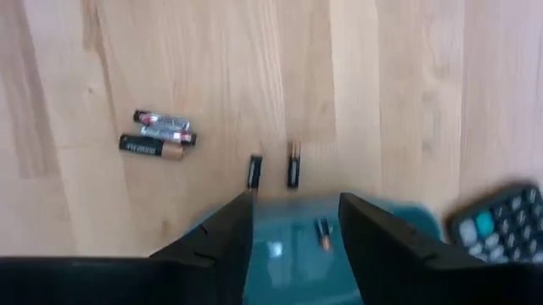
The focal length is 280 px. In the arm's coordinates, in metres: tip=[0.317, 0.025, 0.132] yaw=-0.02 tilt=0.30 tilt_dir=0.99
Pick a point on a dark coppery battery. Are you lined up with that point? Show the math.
Dark coppery battery: at (142, 145)
Where the gripper would land: (260, 158)
Gap right in the picture ~ -0.094 m
Gap up in the picture ~ 0.013 m
Picture right, in the arm's axes = (cos(yaw), sin(yaw)) = (cos(-0.02), sin(-0.02)) = (1.000, -0.020)
Picture up, in the arm's axes = (-sin(yaw), cos(yaw)) = (0.020, 1.000)
Move = gap right * picture right + gap up * picture up = -0.094 * (1.000, -0.020) + 0.013 * (0.020, 1.000) = (-0.094, 0.015) m
New position = tip + move = (0.317, 0.025) + (-0.094, 0.015) = (0.223, 0.040) m
Distance to move = sqrt((-0.094)**2 + 0.015**2) = 0.095 m
Lined up (within 0.02 m)? 0.095 >= 0.02, so no
